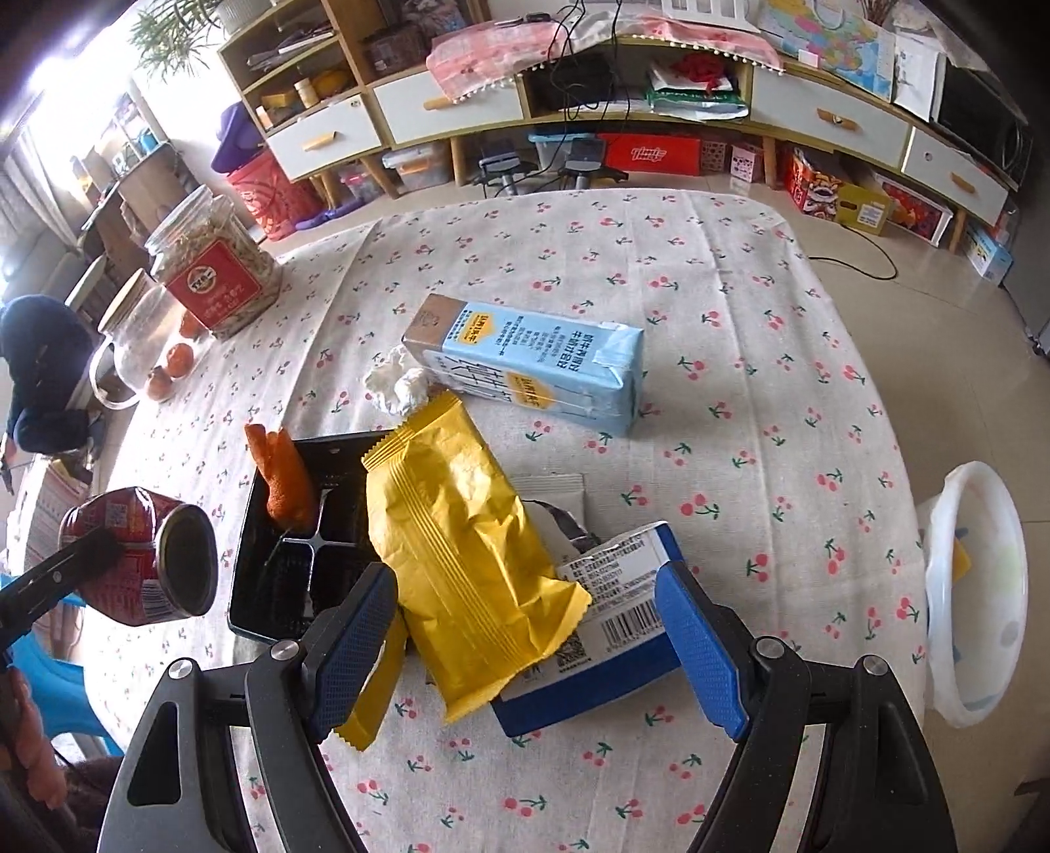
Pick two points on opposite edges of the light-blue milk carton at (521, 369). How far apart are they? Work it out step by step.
Actual size ≈ 4.7 cm
Edges: (516, 404), (531, 311)
Apparent size = √((531 − 516)² + (404 − 311)²) = 94 px
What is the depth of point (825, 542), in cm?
15.7
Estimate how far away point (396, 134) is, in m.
0.770
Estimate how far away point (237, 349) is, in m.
0.303
